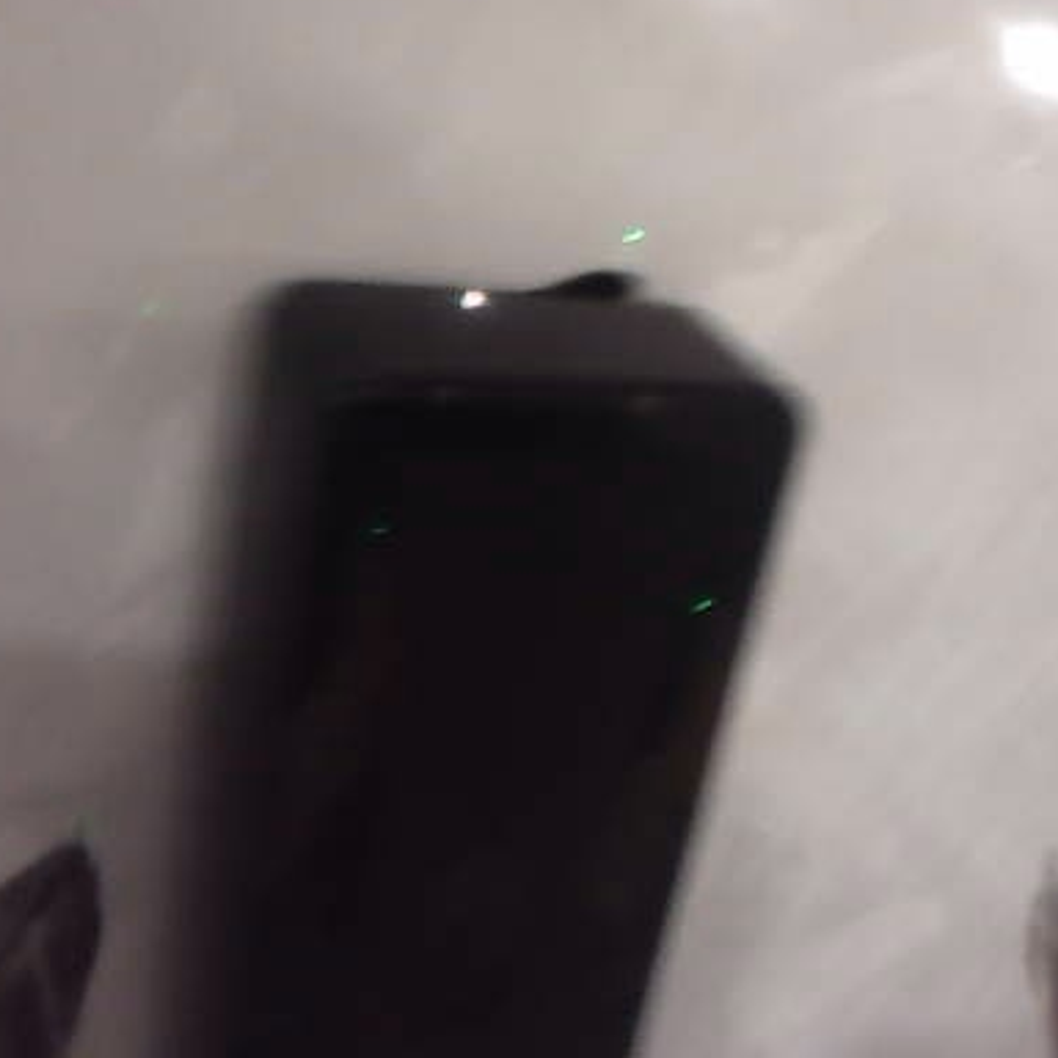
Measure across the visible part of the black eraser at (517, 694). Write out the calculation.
Real span ~ 5.4 cm
Endpoints: (213, 644), (718, 727)
Span in the image = sqrt((718 - 213)**2 + (727 - 644)**2) = 512 px
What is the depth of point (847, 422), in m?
0.16
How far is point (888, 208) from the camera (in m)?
0.15
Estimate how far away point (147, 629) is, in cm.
13.2
